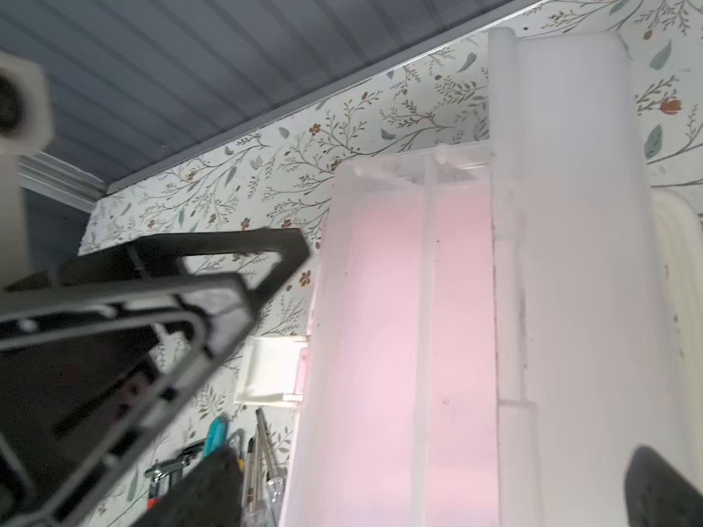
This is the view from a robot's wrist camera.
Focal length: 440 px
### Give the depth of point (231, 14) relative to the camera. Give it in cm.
54.4 cm

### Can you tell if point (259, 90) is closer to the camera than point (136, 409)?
no

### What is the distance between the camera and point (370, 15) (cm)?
52.1 cm

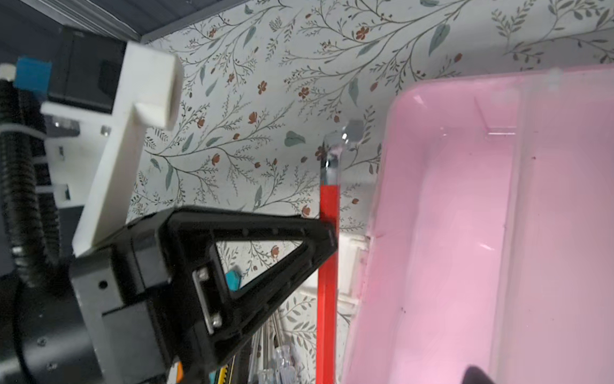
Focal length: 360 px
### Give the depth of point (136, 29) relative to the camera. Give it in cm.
75.5 cm

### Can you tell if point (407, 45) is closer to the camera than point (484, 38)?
no

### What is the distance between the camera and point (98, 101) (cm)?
15.5 cm

